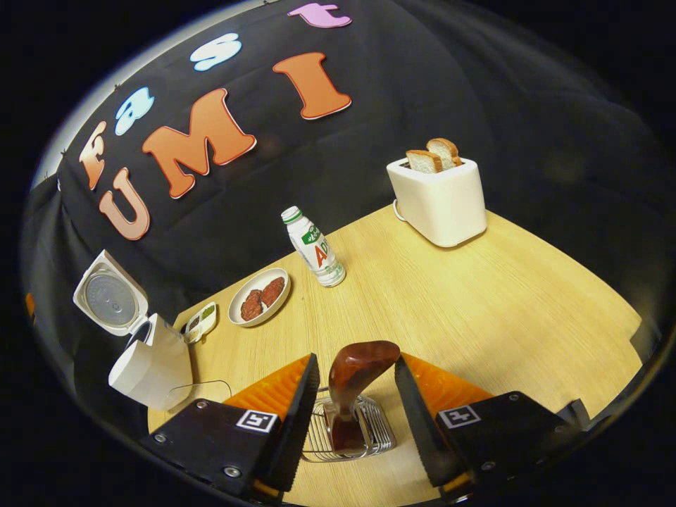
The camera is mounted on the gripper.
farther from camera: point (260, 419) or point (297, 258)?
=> Point (297, 258)
